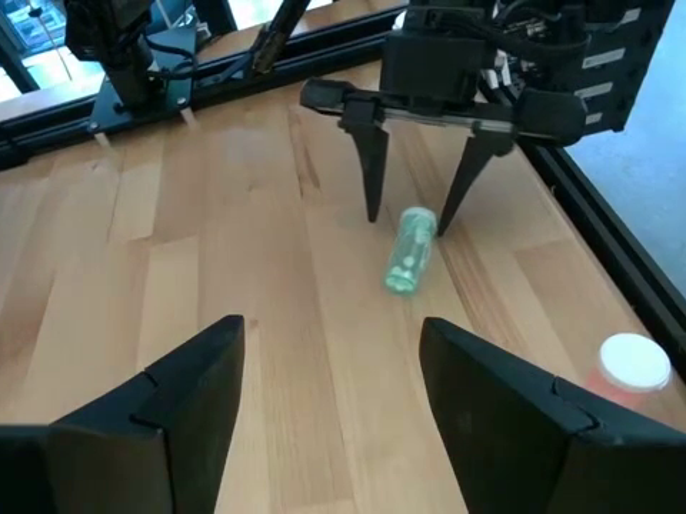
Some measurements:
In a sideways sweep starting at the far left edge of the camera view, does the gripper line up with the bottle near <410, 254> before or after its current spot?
After
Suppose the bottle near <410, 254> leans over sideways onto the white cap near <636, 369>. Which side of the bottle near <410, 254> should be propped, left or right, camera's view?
Right
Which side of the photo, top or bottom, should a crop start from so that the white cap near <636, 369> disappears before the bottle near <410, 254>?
Bottom
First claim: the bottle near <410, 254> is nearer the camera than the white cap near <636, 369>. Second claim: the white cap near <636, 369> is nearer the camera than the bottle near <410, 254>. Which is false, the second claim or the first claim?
The first claim
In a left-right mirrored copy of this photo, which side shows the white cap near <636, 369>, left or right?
Left
